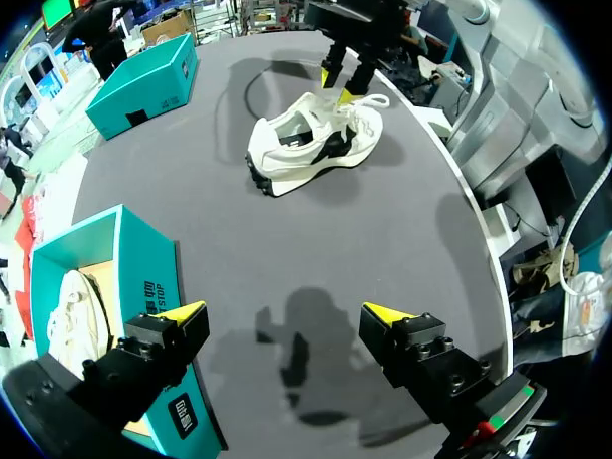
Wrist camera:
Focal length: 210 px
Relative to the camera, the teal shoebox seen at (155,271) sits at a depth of 22.3 cm.
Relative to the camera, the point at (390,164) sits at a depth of 39.8 cm.
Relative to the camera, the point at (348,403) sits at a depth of 23.4 cm.
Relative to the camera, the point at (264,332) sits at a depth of 26.9 cm.
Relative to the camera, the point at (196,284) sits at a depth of 28.3 cm.
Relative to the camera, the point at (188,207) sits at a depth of 32.9 cm.
